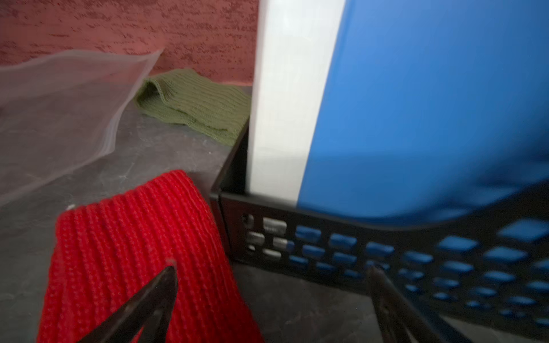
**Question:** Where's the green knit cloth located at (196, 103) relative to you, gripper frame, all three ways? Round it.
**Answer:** 12 centimeters to the left, 4 centimeters up, 25 centimeters forward.

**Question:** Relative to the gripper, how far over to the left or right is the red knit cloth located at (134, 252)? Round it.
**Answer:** 11 centimeters to the left.

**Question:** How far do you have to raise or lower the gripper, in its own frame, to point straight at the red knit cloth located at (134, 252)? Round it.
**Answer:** 3 centimeters down.

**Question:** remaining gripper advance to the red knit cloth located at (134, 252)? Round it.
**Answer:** 4 centimeters.

